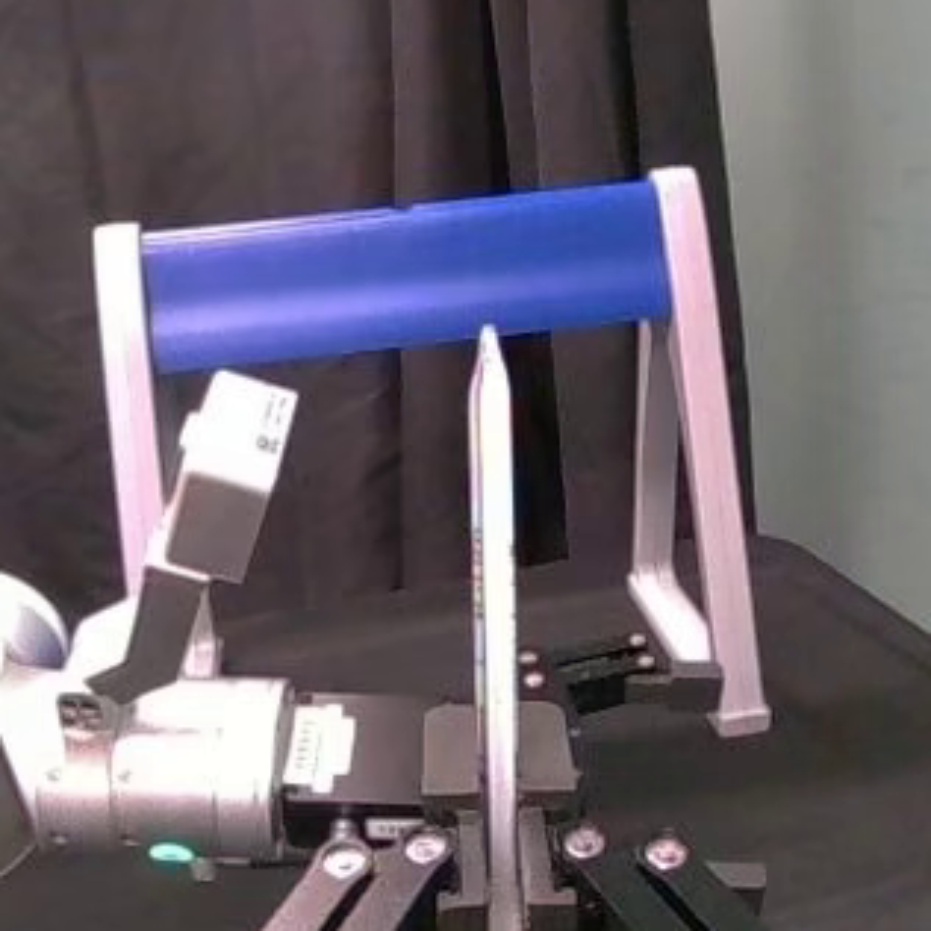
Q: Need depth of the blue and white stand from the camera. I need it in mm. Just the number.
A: 564
